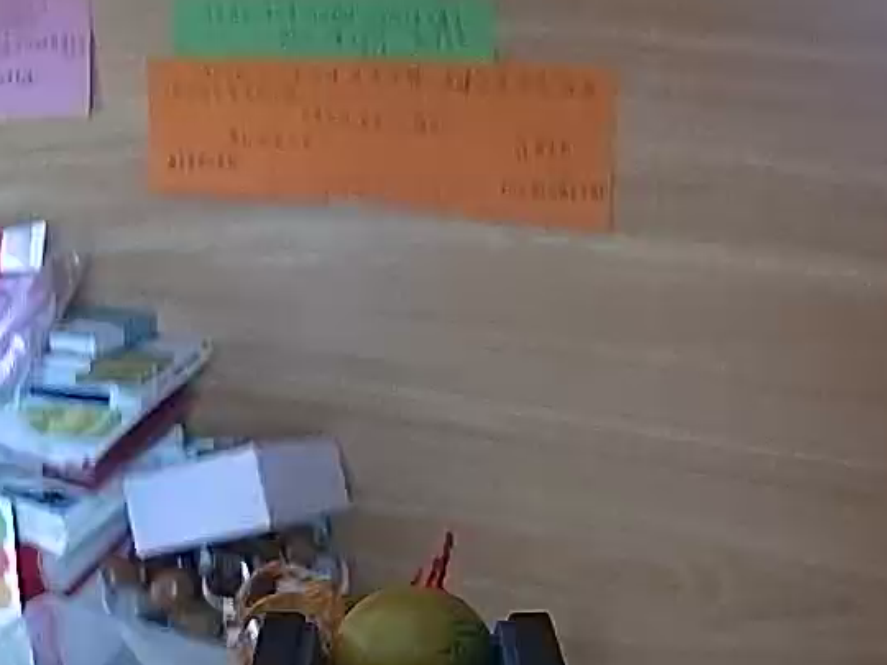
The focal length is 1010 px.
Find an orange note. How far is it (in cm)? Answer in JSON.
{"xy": [470, 140], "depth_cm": 38.8}
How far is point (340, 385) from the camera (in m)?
0.45
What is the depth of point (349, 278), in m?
0.43
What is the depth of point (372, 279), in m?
0.42
